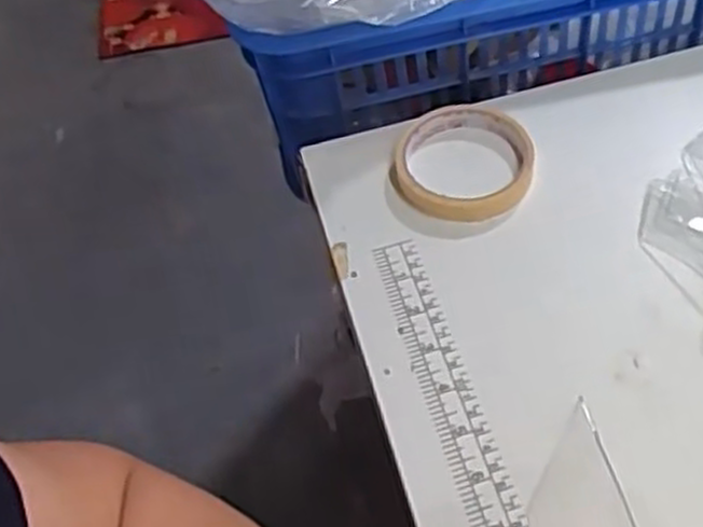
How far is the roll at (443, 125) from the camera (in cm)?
55.1
